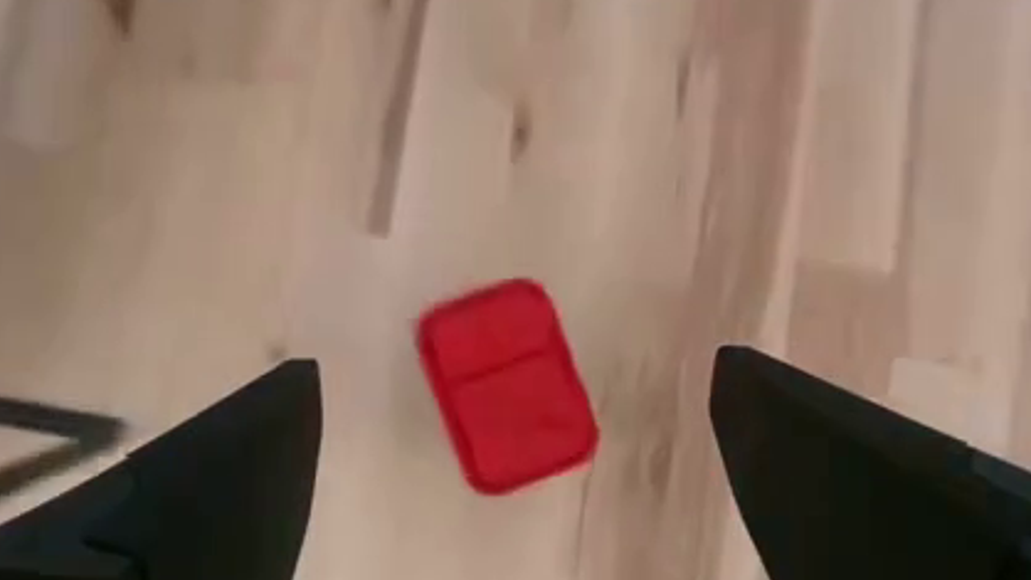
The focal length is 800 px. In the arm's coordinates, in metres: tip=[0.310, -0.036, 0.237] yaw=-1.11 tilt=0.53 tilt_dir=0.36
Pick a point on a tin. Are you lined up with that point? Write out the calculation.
Tin: at (506, 410)
Where the gripper would land: (447, 400)
Offset right in the image ~ 0.019 m
Offset up in the image ~ -0.004 m
Image right, in the arm's axes = (cos(yaw), sin(yaw)) = (cos(-1.11), sin(-1.11)) = (0.445, -0.896)
Image up, in the arm's axes = (-sin(yaw), cos(yaw)) = (0.896, 0.445)
Move = offset right * image right + offset up * image up = 0.019 * (0.445, -0.896) + (-0.004) * (0.896, 0.445) = (0.005, -0.019) m
Target = tip + move = (0.310, -0.036) + (0.005, -0.019) = (0.315, -0.055) m
Length of the move = sqrt(0.005**2 + (-0.019)**2) = 0.01965 m
Lined up (within 0.02 m)? 0.01965 < 0.02, so yes
